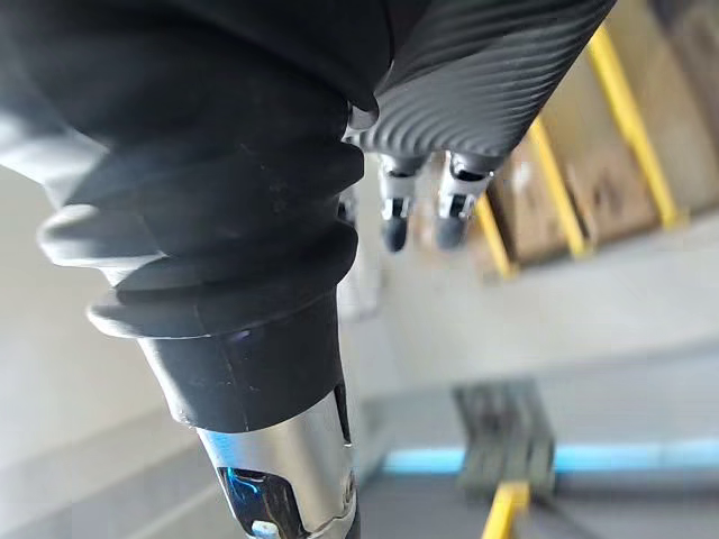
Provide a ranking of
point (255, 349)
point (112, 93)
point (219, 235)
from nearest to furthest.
point (112, 93) → point (219, 235) → point (255, 349)

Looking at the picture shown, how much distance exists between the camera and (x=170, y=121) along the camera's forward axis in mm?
43

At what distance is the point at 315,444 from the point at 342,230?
7.3cm

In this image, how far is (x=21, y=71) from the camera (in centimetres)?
3.8

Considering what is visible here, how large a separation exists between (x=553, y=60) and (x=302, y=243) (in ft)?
0.193

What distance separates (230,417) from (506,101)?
102 millimetres

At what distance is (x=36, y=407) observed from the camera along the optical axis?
1.027 metres

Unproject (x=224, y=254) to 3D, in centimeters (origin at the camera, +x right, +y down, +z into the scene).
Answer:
(-2.6, -0.6, 6.9)

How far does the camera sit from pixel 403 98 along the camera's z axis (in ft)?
0.233

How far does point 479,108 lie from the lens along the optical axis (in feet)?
0.246

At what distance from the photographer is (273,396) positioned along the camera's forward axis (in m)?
0.094

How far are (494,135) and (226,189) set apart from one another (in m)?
0.070

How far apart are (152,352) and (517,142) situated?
0.376 ft

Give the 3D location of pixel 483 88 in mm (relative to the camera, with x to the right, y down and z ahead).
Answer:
(27, -39, 68)

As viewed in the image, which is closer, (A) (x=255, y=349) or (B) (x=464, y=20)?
(B) (x=464, y=20)

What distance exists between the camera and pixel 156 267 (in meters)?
0.067

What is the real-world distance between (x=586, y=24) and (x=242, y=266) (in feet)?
0.286

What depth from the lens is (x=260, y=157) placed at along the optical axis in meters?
0.051

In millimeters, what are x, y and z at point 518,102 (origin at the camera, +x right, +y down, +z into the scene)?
(37, -40, 75)

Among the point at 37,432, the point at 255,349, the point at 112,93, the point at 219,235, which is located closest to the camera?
the point at 112,93

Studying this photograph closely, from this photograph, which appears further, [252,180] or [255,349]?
[255,349]

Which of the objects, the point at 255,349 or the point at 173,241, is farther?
the point at 255,349

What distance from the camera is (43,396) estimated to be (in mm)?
1043
